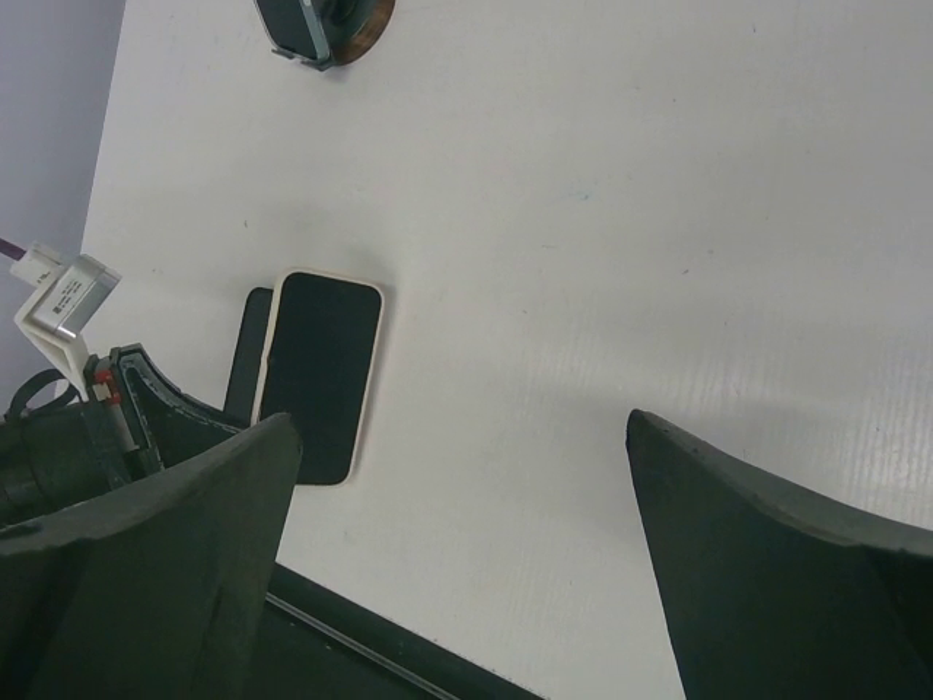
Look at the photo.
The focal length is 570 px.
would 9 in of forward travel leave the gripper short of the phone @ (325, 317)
No

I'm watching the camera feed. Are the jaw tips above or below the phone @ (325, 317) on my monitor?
The jaw tips appear below the phone @ (325, 317) in the picture.

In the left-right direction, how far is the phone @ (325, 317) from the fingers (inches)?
From here, 3.7 in to the left.

